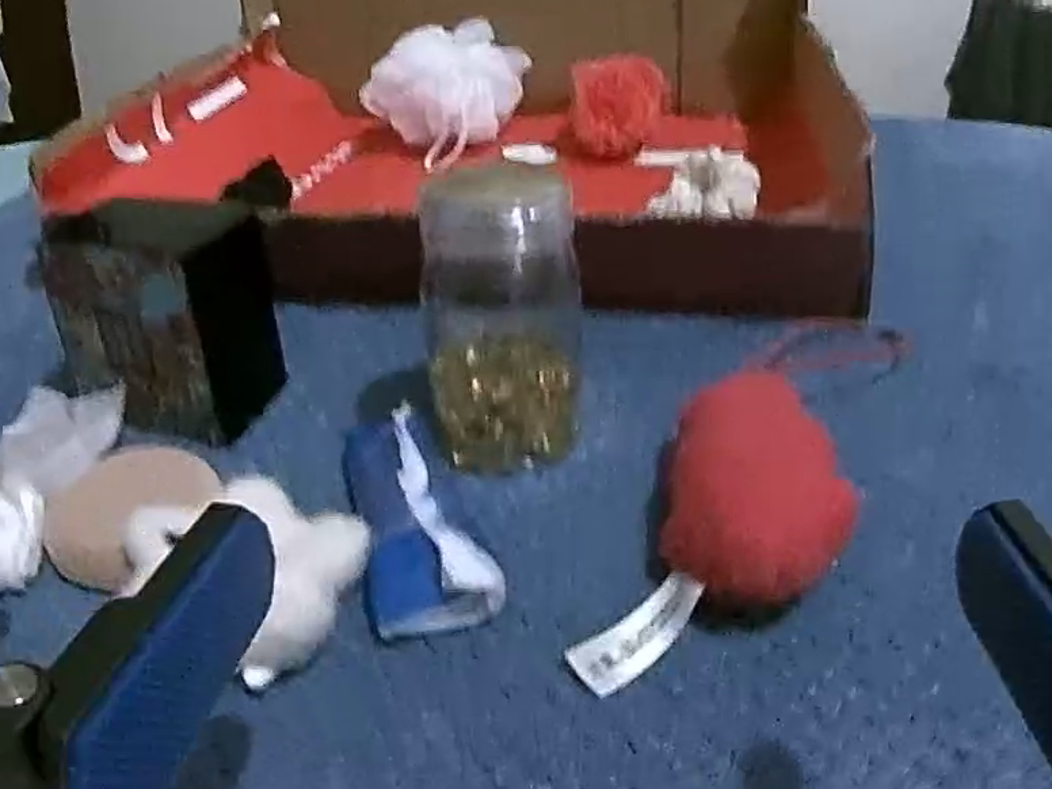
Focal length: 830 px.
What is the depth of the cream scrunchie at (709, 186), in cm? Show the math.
Real span: about 3.7 cm
Opposite edges: (667, 184), (759, 184)
Span in the image = 759 - 667 = 92 px
Distance from the camera = focal length * real span / span in the image = 830 * 3.7 / 92 = 33.4 cm
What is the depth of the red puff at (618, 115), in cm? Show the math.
Real span: about 6.1 cm
Opposite edges: (614, 161), (624, 54)
Span in the image = sqrt((624 - 614)^2 + (161 - 54)^2) = 107 px
Distance from the camera = focal length * real span / span in the image = 830 * 6.1 / 107 = 47.3 cm
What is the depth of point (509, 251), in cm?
20.2
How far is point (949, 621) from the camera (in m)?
0.167
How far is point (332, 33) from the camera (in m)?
0.522
